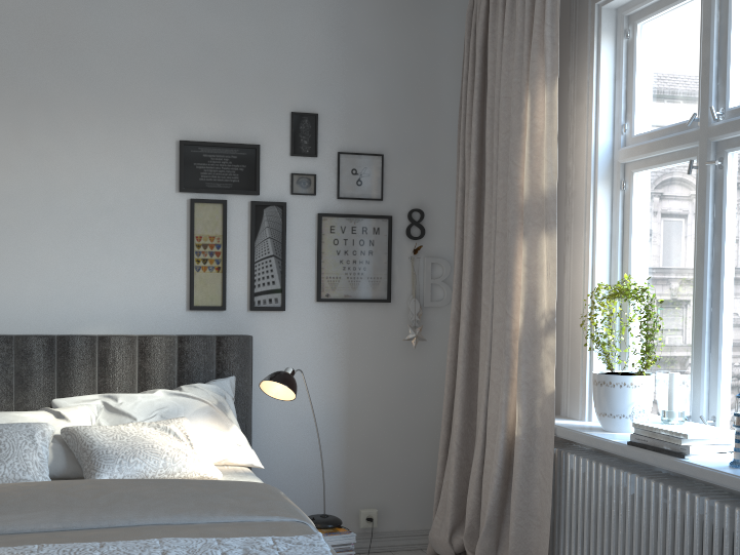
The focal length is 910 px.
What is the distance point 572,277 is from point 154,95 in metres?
1.98

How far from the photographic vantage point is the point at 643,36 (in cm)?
354

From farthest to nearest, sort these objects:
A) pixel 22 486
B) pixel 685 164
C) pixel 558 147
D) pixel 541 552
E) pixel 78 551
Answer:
1. pixel 558 147
2. pixel 541 552
3. pixel 685 164
4. pixel 22 486
5. pixel 78 551

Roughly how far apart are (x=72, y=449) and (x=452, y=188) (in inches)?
87.0

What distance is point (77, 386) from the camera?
12.4 ft

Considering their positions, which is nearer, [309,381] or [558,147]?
[558,147]

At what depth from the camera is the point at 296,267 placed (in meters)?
4.25

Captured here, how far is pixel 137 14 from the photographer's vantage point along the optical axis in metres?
4.05

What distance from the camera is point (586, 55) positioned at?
143 inches

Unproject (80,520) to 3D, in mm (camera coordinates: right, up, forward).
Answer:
(-838, -704, 2563)

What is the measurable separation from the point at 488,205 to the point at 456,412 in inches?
35.6

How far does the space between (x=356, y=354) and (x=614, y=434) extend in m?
1.45

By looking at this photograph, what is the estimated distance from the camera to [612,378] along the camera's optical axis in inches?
128

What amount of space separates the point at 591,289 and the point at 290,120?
63.0 inches

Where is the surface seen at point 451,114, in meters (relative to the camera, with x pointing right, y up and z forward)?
(0.39, 0.79, 4.50)

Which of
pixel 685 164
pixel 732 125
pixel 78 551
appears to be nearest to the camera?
pixel 78 551

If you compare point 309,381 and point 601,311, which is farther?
point 309,381

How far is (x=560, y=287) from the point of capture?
3812 mm

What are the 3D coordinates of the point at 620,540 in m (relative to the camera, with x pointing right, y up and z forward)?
(0.85, -0.89, 3.09)

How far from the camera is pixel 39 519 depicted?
2534 mm

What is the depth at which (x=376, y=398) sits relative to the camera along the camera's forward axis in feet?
14.3

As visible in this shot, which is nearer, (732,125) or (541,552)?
(732,125)

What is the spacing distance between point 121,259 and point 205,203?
45 cm
